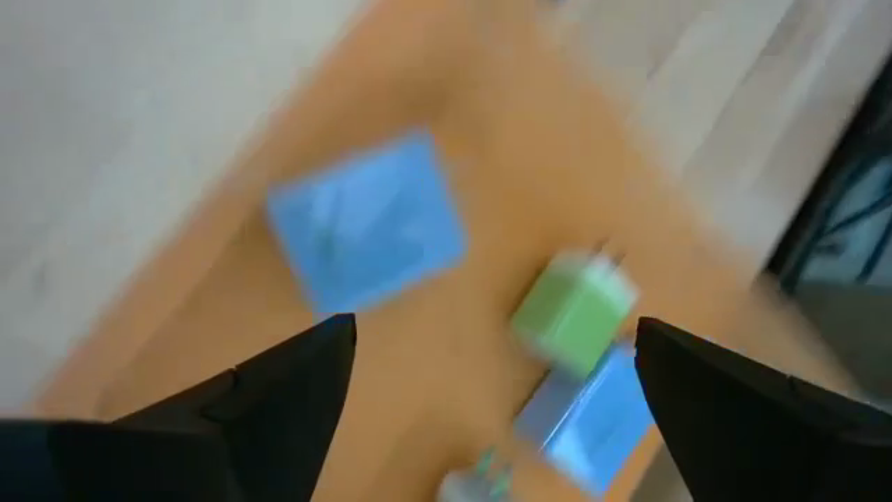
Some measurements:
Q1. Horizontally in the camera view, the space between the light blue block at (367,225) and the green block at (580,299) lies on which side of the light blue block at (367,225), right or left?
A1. right

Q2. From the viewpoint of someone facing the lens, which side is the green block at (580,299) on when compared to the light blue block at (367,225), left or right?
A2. left

